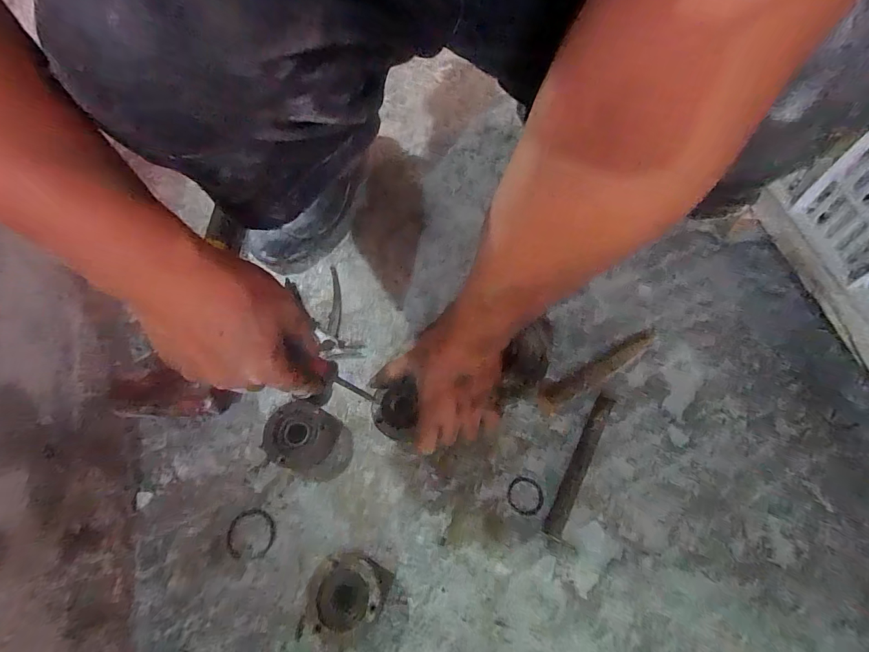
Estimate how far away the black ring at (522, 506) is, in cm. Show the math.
Edge pixels: (525, 476), (525, 516)
Real span ≈ 4.0 cm
Apparent span = 516 − 476 = 40 px
Focal length ≈ 400 px
Depth = focal length × real span / apparent span = 400 × 4.0 / 40 = 40.0 cm
